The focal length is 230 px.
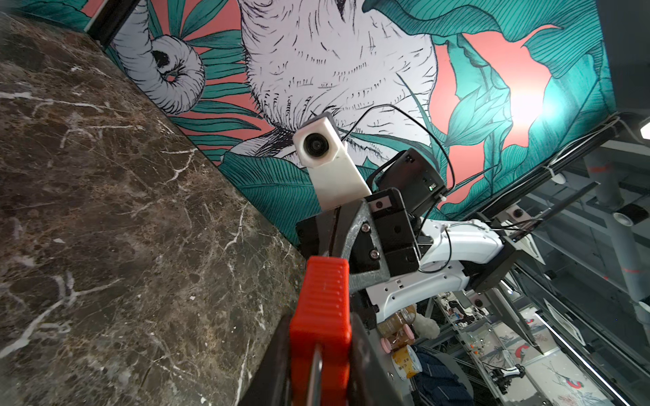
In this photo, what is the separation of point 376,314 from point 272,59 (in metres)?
0.593

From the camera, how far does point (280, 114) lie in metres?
0.624

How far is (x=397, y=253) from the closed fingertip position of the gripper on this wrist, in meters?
0.119

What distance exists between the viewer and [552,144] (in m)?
0.674

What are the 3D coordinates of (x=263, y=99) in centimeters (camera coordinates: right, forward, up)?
(-14.5, 61.0, 24.1)

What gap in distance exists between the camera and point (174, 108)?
612 millimetres

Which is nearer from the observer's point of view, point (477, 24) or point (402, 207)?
point (402, 207)

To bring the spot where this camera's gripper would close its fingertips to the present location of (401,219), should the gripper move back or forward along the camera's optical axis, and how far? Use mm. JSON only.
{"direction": "forward", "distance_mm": 106}

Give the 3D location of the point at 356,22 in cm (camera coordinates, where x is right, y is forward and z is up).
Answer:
(9.4, 55.0, 39.2)

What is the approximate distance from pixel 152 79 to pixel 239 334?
2.022 feet

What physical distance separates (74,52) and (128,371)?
0.532 metres

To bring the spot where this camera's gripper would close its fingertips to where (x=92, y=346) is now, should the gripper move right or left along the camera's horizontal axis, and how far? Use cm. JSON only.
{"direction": "left", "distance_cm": 21.2}

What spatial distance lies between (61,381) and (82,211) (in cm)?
17.1

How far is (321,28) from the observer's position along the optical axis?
554 millimetres

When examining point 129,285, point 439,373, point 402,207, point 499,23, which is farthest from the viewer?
point 439,373

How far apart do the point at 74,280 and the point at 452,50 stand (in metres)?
0.798

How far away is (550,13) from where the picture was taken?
543mm

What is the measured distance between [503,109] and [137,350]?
88.5 cm

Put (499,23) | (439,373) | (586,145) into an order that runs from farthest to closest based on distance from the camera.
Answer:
(439,373) > (586,145) > (499,23)

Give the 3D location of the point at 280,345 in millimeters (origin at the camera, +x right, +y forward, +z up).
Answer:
(-12, 74, -46)

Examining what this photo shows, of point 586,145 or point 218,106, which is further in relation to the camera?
point 586,145

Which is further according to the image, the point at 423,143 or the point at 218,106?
the point at 423,143

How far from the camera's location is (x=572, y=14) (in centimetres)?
54.5

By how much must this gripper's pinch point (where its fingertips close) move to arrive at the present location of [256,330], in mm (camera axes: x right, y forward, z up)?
(-102, 289, -161)

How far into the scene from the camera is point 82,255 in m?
0.251

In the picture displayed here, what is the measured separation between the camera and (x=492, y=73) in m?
0.591

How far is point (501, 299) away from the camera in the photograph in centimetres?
59.2
